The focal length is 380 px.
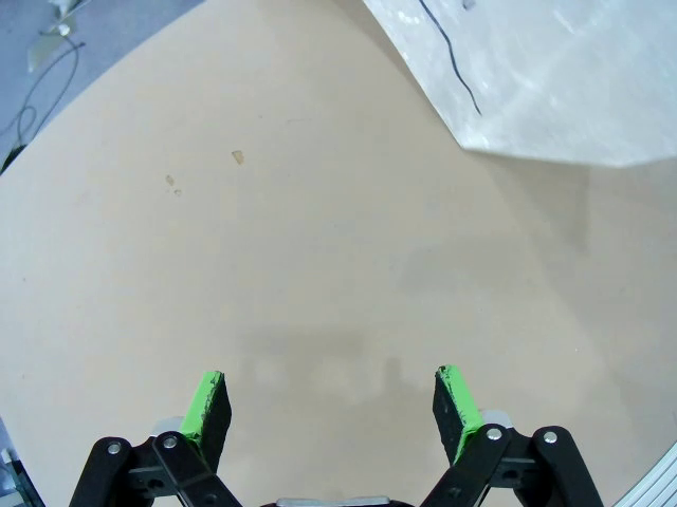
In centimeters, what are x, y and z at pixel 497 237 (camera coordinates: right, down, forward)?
(11.7, -1.7, 25.1)

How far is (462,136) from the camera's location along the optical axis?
25.8 cm

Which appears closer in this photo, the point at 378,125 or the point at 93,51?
the point at 378,125

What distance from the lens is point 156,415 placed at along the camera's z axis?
0.246 meters

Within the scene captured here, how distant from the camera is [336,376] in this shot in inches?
9.63

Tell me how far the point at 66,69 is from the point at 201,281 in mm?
1506

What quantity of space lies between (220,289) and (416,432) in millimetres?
165

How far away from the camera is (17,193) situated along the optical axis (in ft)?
0.904

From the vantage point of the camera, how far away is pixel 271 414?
0.243 meters

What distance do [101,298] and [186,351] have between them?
3.30 inches

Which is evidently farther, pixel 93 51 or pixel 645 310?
pixel 93 51

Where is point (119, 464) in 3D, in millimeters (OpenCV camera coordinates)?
(-56, 54, 81)

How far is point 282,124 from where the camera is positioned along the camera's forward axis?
0.877 ft

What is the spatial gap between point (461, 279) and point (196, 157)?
0.210 m

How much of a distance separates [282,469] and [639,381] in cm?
29.0

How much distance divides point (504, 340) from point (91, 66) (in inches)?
61.19

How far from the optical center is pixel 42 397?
0.819 ft

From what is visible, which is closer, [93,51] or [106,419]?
[106,419]

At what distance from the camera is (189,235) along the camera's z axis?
261mm

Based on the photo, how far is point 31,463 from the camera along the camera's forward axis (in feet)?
0.791

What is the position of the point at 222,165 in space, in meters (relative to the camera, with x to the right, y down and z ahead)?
(-0.078, -0.070, 0.266)
